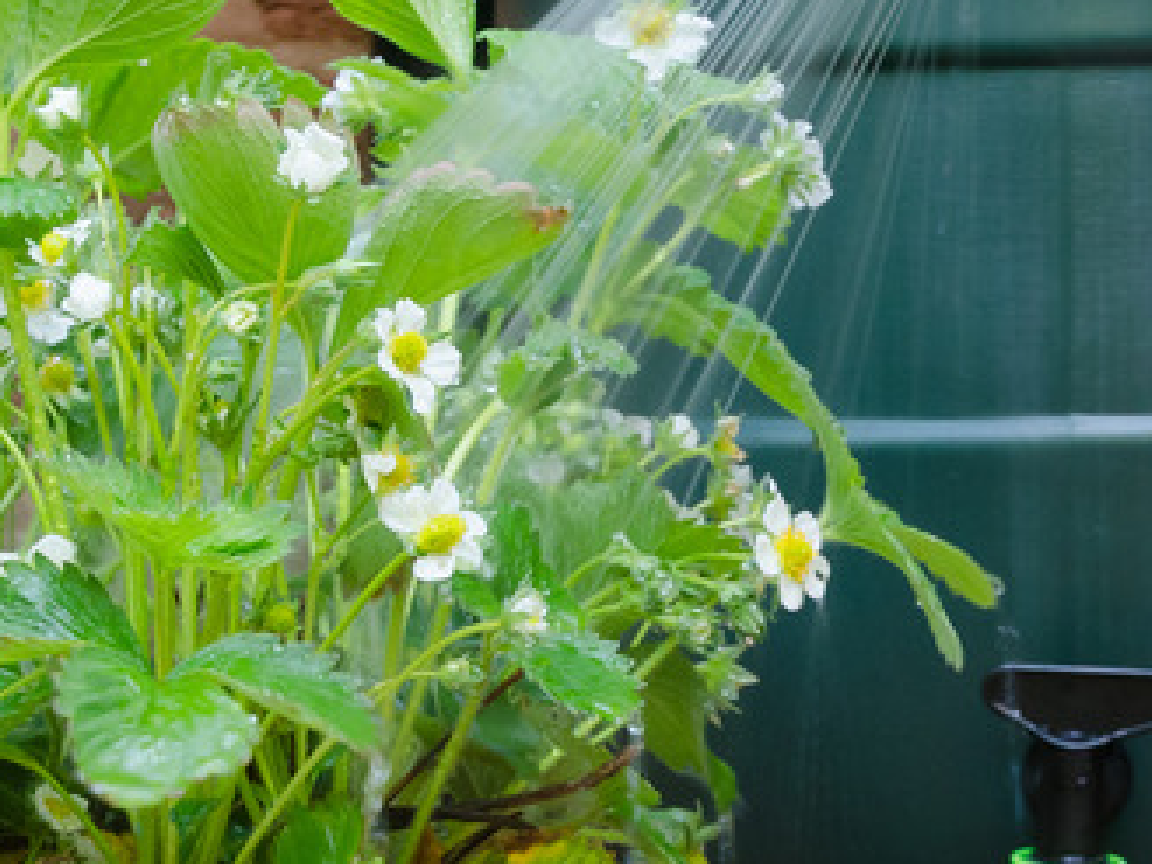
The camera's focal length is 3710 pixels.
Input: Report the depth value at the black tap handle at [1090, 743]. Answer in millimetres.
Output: roughly 1097 mm
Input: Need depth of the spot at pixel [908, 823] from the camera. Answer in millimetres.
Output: roughly 1124 mm
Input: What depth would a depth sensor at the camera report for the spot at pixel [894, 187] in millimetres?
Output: roughly 1106 mm
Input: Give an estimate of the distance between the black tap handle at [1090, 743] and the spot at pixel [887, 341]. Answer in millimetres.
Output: roughly 135 mm
